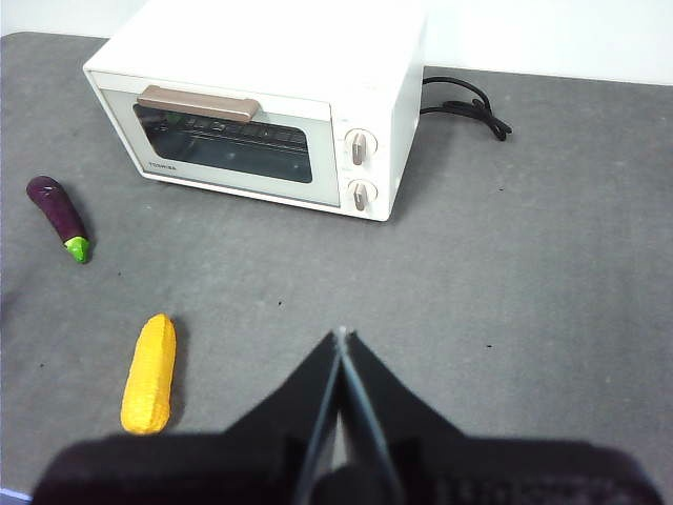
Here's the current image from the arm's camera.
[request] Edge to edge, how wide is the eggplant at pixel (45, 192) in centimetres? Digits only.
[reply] 3.5
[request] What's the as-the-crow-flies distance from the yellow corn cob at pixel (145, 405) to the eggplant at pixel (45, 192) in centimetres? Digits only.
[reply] 35.8
